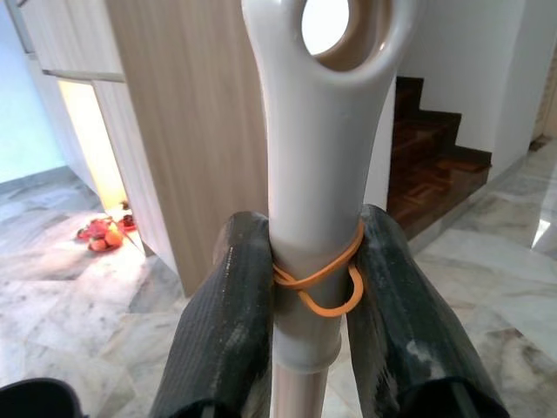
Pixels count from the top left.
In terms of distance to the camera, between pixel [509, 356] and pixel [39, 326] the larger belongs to pixel [39, 326].
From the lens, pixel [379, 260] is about 69 millimeters away.
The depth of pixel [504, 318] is 1113 millimeters.
